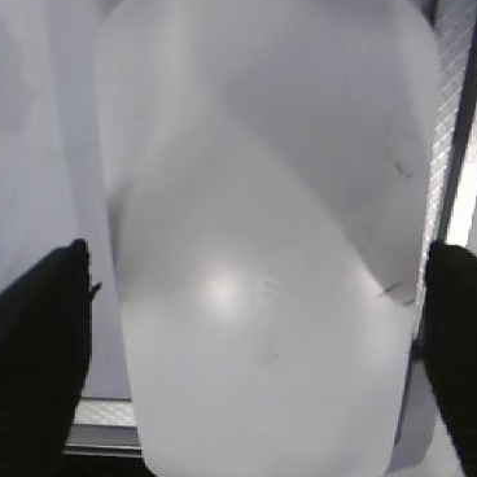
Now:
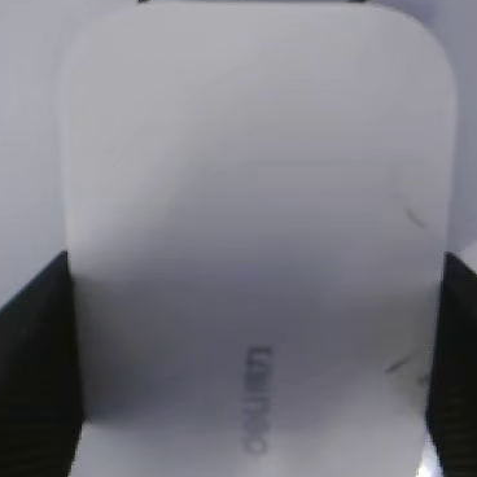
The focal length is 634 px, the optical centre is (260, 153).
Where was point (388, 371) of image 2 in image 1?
moved
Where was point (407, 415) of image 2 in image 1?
moved
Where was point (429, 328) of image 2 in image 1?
on the gripper
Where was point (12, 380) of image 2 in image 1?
on the gripper
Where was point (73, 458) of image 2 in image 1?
on the gripper
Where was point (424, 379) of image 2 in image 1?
on the gripper
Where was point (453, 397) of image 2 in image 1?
on the gripper
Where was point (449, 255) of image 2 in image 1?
on the gripper
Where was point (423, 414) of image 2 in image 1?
on the gripper
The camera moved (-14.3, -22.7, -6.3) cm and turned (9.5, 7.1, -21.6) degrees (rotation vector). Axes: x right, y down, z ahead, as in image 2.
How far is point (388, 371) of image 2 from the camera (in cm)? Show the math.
In image 1: it moved, so can't triangulate
Depth ~ 11.1 cm
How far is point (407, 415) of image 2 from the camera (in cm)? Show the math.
In image 1: it moved, so can't triangulate
Depth ~ 11.3 cm
